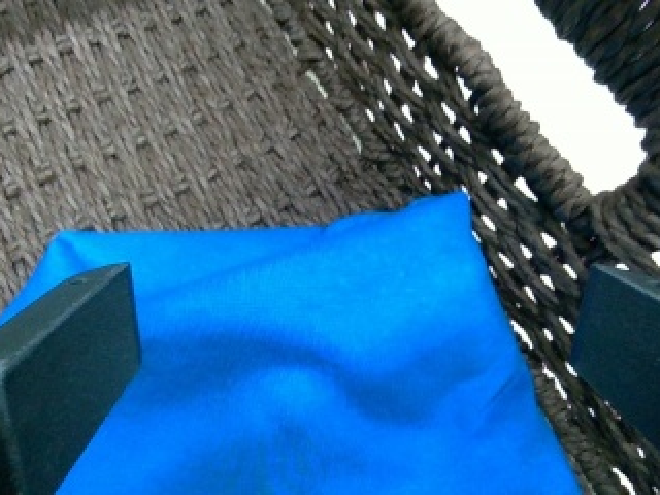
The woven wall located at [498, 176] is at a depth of 129 millimeters.
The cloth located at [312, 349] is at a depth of 119 millimeters.
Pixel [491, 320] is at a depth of 130 millimeters.
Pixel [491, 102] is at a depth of 119 millimeters.
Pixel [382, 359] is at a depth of 121 millimeters.
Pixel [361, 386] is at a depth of 121 millimeters.
